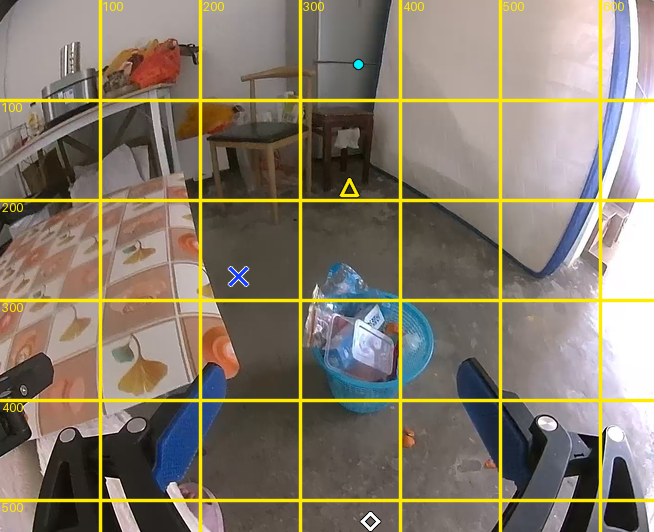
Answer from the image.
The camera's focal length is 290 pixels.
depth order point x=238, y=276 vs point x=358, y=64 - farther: point x=358, y=64
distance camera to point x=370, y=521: 41.9cm
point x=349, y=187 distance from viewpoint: 167.1cm
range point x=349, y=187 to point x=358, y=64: 95.9cm
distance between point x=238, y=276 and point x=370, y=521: 89.8cm
